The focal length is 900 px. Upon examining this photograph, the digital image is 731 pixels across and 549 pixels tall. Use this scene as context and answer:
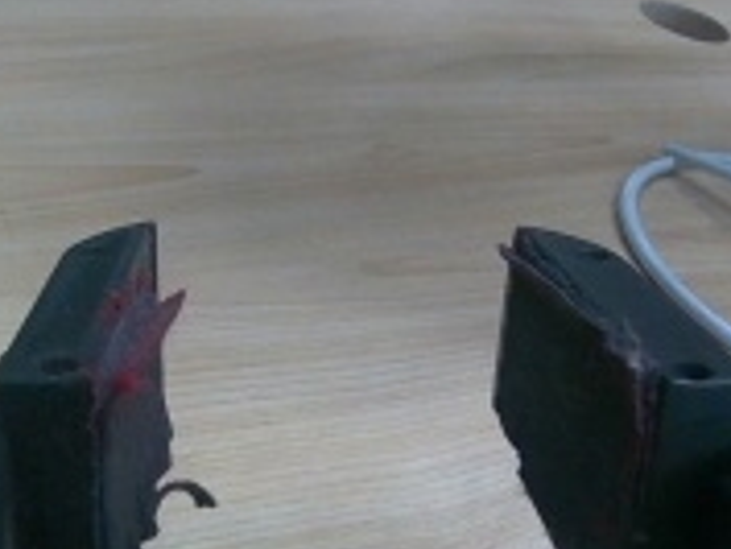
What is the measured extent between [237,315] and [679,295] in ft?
0.465

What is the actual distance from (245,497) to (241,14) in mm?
245

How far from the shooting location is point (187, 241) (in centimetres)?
25.4

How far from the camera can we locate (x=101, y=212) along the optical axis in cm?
25.3

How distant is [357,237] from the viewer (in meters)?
0.277

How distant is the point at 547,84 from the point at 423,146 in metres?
0.096

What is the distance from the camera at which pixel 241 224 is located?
0.266 meters

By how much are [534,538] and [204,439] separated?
7.7cm

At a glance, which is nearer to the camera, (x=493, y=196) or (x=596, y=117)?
(x=493, y=196)

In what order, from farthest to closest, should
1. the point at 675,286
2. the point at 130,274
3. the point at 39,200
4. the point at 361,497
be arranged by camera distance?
the point at 675,286 → the point at 39,200 → the point at 361,497 → the point at 130,274

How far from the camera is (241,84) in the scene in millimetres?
331

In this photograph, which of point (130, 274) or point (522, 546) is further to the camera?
point (522, 546)

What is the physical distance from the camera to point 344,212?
28.5cm

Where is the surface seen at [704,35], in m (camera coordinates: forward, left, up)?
(0.498, -0.176, 0.127)

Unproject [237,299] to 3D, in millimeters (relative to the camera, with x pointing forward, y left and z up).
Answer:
(240, 35, -7)

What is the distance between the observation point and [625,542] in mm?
80

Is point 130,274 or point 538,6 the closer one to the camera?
point 130,274

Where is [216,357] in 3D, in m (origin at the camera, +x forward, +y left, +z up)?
(0.222, 0.038, -0.021)

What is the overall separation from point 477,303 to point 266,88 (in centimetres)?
12.3

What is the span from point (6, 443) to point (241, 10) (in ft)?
1.101

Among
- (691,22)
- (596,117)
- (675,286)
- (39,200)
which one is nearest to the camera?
(39,200)

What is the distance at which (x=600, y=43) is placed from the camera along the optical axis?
45.1 cm

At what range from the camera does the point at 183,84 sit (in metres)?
0.321
